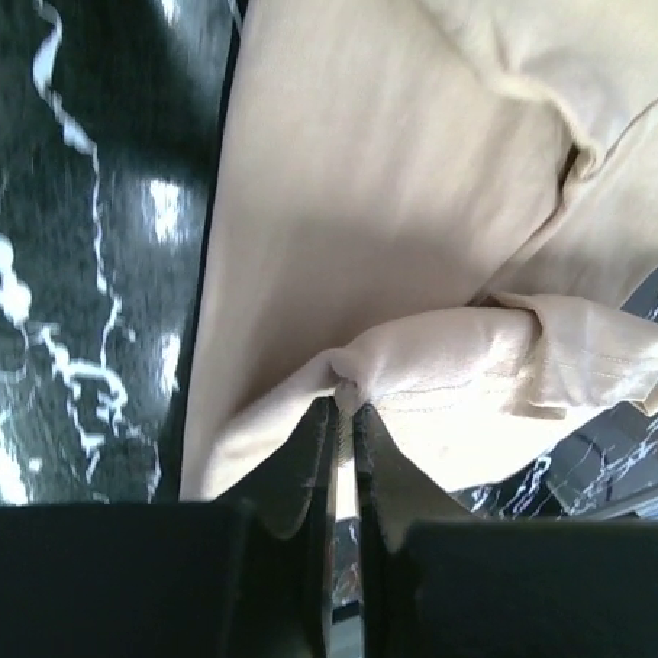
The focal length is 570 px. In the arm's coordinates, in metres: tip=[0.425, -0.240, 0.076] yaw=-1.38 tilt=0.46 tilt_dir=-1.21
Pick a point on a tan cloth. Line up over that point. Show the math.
Tan cloth: at (436, 148)
Spot straight below the gripper: (275, 285)
Offset right in the image: about 0.057 m
Offset up in the image: about 0.036 m
Image right, in the arm's axes = (cos(yaw), sin(yaw)) = (cos(-1.38), sin(-1.38)) = (0.190, -0.982)
Image up, in the arm's axes = (-sin(yaw), cos(yaw)) = (0.982, 0.190)
Move = offset right * image right + offset up * image up = 0.057 * (0.190, -0.982) + 0.036 * (0.982, 0.190) = (0.046, -0.049) m
Target = tip + move = (0.425, -0.240) + (0.046, -0.049) = (0.471, -0.289) m
Length of the move = sqrt(0.046^2 + (-0.049)^2) = 0.067 m
Lined up already (within 0.02 m)? 0.067 >= 0.02, so no
